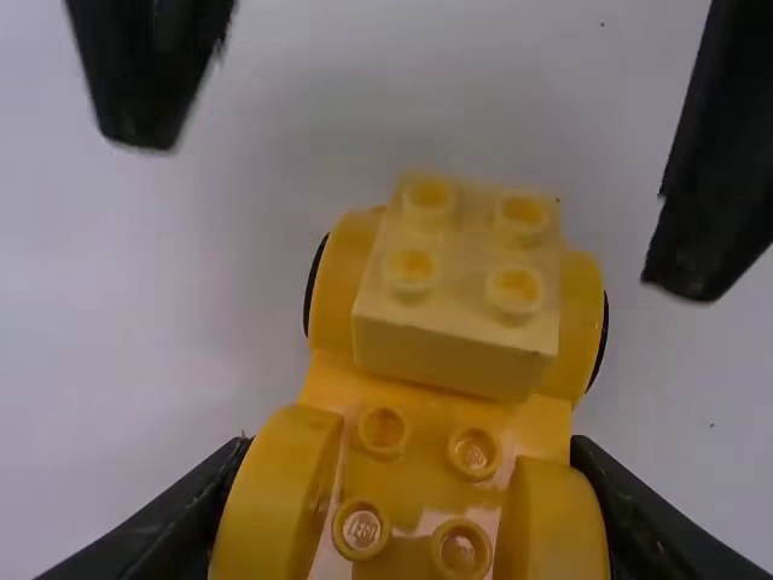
Operator: Planning a pinch grasp on the pale yellow block: how wide is it?
Robot: Roughly 3.1 cm.
